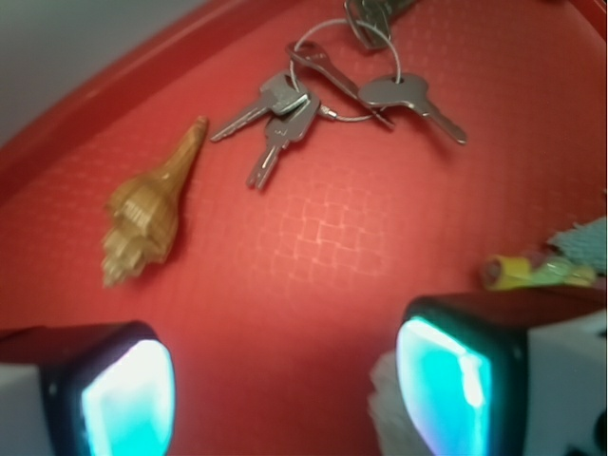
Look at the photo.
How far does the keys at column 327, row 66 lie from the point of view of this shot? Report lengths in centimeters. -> 14
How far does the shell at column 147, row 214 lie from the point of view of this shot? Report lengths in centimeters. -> 12
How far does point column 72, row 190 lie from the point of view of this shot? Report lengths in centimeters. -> 15
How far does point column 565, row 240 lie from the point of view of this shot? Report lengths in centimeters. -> 11
